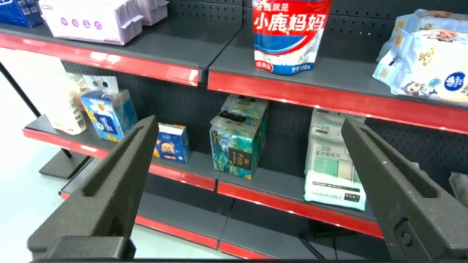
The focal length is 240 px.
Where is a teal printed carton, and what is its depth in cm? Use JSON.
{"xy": [110, 108], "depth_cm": 74.8}
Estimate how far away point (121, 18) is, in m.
0.543
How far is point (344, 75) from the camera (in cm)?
49.2
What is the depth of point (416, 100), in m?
0.423
